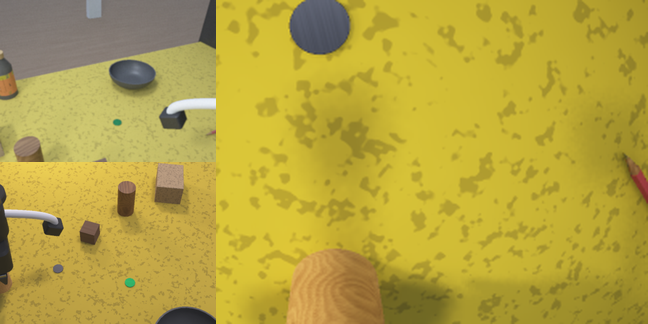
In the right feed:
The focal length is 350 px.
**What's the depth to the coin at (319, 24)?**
11.9 cm

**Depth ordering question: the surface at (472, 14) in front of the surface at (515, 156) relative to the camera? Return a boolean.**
true

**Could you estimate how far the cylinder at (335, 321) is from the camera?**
11.7 cm

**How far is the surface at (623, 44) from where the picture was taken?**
15.8 cm

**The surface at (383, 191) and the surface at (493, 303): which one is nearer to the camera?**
the surface at (383, 191)

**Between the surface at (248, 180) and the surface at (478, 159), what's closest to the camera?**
the surface at (248, 180)

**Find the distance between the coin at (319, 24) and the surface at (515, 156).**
10.3 cm

